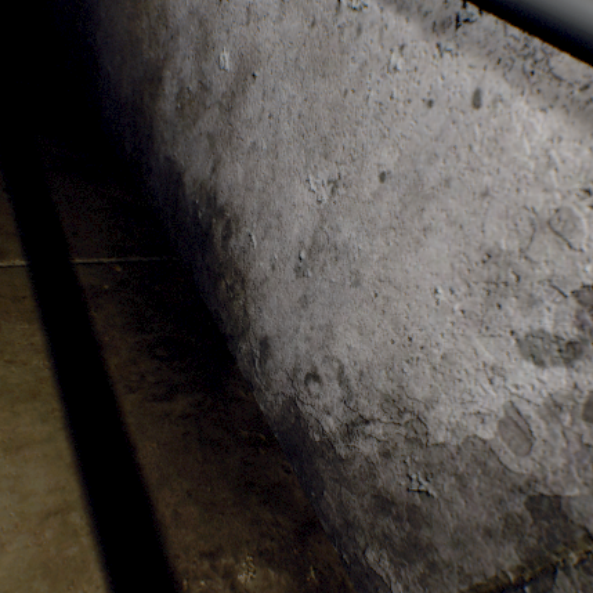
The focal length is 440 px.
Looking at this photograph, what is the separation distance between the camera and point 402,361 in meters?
0.85

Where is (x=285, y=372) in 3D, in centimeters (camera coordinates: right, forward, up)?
(-3, 115, -20)

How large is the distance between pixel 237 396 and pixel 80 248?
731 millimetres

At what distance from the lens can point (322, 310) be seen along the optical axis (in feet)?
3.33

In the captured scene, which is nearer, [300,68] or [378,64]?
[378,64]

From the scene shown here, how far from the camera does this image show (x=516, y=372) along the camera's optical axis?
0.68 m

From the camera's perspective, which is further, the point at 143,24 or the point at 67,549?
the point at 143,24

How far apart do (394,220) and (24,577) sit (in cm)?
95

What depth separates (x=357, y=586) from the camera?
1.00m

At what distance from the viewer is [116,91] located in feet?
6.09

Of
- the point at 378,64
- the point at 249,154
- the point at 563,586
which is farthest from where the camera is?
the point at 249,154

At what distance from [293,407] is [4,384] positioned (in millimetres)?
708

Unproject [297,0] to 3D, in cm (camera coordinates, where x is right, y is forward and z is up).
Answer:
(0, 99, 64)

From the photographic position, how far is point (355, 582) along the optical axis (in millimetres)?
1004

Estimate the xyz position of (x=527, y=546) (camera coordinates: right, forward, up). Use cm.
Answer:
(35, 69, -39)

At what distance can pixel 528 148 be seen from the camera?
2.12 feet

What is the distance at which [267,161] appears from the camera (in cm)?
114

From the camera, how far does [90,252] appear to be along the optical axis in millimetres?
1444

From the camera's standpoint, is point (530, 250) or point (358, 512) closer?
point (530, 250)

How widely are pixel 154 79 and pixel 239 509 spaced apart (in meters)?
1.45

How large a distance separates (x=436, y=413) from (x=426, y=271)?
10.0 inches

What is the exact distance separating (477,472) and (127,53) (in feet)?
6.05

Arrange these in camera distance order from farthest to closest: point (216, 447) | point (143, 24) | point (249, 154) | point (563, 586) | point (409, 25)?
point (143, 24) > point (249, 154) > point (216, 447) > point (409, 25) > point (563, 586)
